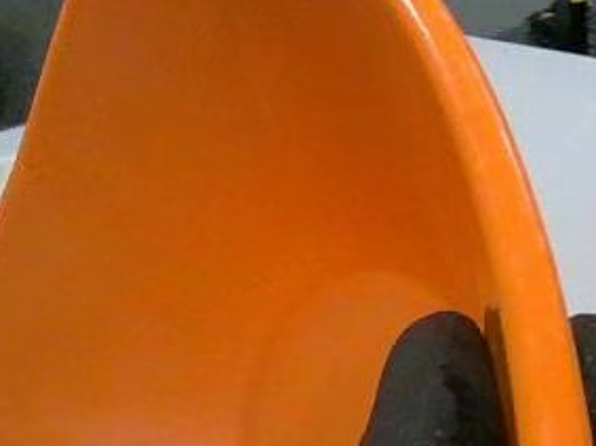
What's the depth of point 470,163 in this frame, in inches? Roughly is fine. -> 3 inches
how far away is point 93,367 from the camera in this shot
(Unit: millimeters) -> 201 millimeters
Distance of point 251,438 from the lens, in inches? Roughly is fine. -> 7 inches
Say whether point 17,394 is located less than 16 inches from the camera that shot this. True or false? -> True
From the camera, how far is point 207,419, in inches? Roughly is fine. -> 8 inches
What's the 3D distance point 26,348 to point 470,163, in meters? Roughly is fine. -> 0.16 meters
